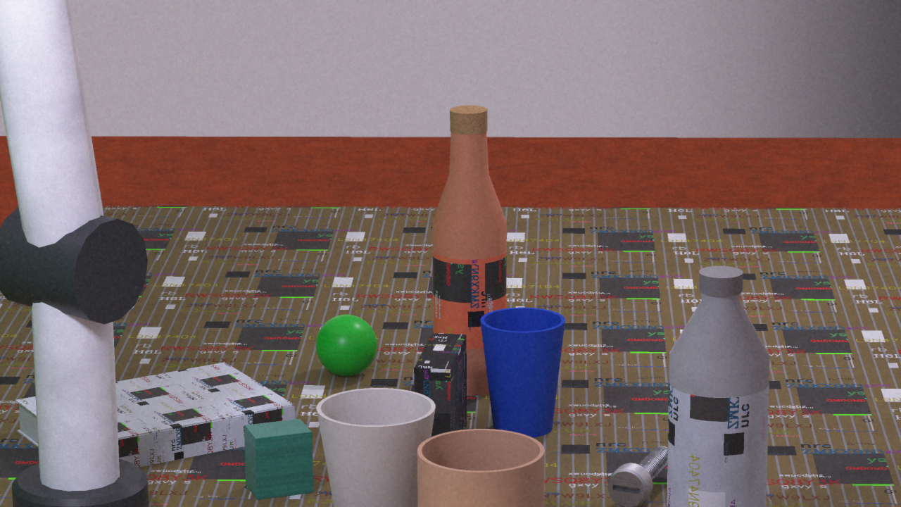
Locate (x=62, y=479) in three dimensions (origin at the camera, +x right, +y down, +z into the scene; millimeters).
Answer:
(-273, 159, 1958)

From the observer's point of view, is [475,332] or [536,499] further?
[475,332]

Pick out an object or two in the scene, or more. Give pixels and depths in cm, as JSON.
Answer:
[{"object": "mug", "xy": [481, 470], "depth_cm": 194.1}, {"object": "bottle", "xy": [718, 402], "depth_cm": 189.1}]

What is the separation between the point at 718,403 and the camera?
74.46 inches

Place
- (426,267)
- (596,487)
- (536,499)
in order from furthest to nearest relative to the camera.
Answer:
(426,267) → (596,487) → (536,499)

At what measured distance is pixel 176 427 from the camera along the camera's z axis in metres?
2.115

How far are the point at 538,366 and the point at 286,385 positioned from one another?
0.826ft

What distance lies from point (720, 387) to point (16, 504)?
50.3 centimetres

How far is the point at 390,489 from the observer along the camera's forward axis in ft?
6.426

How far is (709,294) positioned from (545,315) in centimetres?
30.6

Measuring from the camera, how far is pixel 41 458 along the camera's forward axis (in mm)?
1967

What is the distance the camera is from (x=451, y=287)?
2238 mm

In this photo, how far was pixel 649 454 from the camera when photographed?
2061mm

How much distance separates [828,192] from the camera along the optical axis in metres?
6.052

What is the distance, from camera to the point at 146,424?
2.119m

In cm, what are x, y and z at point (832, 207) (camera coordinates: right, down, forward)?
(81.3, -9.8, 593.2)

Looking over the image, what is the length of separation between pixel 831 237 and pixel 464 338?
0.661 meters

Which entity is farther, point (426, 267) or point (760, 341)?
point (426, 267)
